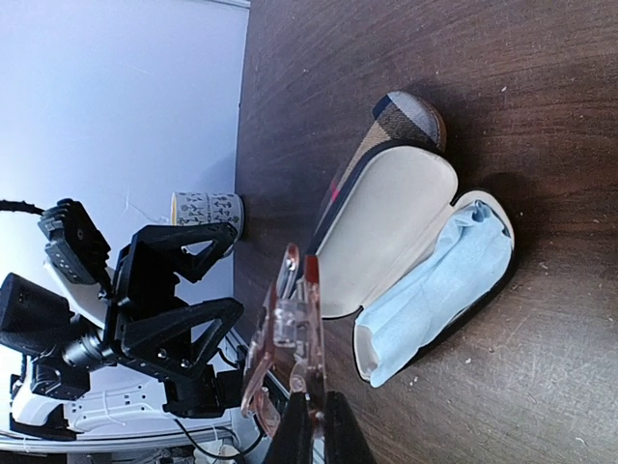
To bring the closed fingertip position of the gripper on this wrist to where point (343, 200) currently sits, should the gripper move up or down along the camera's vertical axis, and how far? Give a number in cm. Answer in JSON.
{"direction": "up", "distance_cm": 7.0}

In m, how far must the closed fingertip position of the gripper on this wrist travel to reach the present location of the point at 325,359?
0.243

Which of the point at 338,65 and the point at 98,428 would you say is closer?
the point at 338,65

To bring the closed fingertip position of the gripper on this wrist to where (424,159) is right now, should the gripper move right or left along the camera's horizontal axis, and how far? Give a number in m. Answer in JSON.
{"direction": "right", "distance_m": 0.053}

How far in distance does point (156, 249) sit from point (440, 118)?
0.221 metres

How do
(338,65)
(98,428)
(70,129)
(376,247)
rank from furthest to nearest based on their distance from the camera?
(98,428)
(70,129)
(338,65)
(376,247)

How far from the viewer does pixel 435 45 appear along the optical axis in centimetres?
19.3

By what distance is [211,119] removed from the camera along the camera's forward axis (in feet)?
2.069

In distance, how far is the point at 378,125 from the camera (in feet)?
0.648

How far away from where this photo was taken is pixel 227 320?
0.646 ft

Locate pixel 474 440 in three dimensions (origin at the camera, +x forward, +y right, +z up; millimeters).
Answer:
(162, 102, -134)

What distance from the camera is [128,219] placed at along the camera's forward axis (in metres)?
0.569

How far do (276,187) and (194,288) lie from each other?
0.304 metres

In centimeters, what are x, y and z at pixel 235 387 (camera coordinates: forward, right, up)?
(45.8, -12.2, -24.3)

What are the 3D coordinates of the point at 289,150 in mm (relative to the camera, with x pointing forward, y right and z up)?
(396, -30, 98)

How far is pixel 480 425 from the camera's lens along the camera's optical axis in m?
0.160

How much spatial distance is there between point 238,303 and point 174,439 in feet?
2.195

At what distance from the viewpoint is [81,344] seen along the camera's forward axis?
216 mm

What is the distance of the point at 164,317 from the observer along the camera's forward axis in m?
0.184

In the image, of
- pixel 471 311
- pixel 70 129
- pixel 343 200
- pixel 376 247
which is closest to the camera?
pixel 471 311

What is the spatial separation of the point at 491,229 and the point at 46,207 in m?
0.689

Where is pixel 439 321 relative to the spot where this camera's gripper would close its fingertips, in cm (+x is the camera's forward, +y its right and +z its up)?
(7.6, 6.8, 0.4)

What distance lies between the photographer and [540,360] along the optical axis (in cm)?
13.3

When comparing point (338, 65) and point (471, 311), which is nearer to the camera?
point (471, 311)

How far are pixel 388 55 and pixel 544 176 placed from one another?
16.1 cm

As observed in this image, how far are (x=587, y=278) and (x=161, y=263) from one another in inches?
11.25

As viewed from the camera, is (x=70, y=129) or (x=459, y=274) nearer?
(x=459, y=274)
